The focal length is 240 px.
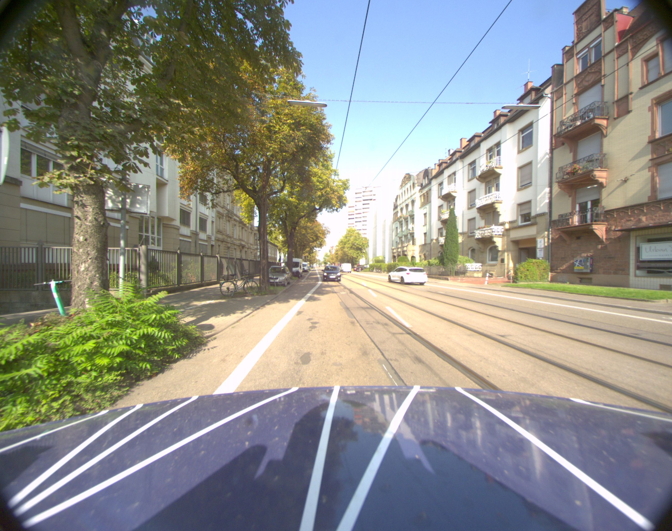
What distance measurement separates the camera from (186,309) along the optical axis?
833 cm

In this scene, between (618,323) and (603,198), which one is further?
(603,198)

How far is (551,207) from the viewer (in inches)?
759

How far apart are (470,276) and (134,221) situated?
91.0ft

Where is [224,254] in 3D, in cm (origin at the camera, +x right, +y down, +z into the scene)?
(-1566, -188, 3280)

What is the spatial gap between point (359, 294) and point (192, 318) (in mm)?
8178

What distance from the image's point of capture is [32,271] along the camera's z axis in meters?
10.6

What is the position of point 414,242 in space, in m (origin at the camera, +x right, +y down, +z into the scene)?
(14.71, -4.83, 44.80)

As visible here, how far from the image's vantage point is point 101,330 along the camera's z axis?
127 inches

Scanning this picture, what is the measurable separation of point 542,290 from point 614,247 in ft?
20.9

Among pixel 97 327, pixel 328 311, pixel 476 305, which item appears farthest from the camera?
pixel 476 305

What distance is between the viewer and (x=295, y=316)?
25.3 ft

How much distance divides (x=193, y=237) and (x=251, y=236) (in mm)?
21893

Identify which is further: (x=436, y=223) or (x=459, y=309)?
(x=436, y=223)

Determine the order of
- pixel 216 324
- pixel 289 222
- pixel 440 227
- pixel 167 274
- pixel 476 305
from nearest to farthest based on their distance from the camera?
pixel 216 324 → pixel 476 305 → pixel 167 274 → pixel 289 222 → pixel 440 227

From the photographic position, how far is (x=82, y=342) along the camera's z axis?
114 inches

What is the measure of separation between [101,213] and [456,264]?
31528 millimetres

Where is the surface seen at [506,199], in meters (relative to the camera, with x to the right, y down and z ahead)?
(16.75, -6.80, 23.39)

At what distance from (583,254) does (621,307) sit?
9.80m

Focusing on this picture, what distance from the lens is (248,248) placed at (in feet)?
147

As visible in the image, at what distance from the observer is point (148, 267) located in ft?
32.7

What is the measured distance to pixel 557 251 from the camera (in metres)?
18.8
